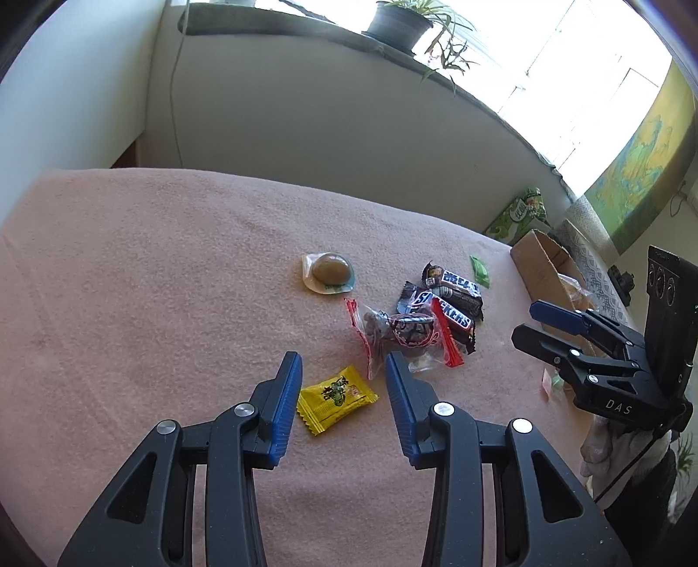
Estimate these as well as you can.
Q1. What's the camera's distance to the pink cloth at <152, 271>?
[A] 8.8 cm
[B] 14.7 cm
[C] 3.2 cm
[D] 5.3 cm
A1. [B]

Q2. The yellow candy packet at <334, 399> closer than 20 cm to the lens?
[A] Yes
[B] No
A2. [A]

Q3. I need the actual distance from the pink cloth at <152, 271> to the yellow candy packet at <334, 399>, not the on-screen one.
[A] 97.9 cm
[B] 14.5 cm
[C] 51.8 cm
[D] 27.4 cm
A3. [B]

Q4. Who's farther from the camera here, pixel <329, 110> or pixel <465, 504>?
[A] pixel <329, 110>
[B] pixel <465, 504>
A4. [A]

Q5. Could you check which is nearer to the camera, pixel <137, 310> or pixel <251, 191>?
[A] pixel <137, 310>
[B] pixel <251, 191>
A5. [A]

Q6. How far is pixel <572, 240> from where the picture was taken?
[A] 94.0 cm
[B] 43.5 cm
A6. [A]

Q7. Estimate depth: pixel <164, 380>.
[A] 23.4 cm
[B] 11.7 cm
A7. [B]

